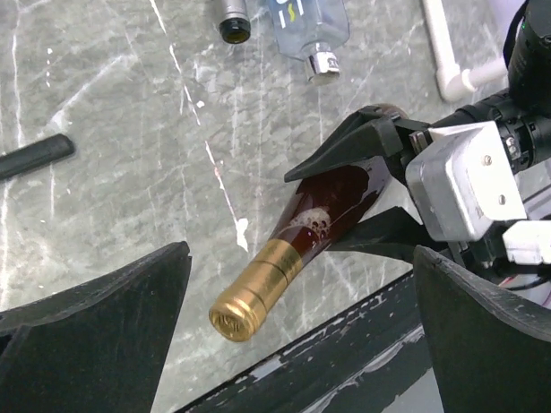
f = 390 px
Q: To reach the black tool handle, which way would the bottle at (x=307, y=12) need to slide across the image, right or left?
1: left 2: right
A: 1
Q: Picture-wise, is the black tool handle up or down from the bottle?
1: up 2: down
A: 2
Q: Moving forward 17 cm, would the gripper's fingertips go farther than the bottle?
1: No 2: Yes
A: 1
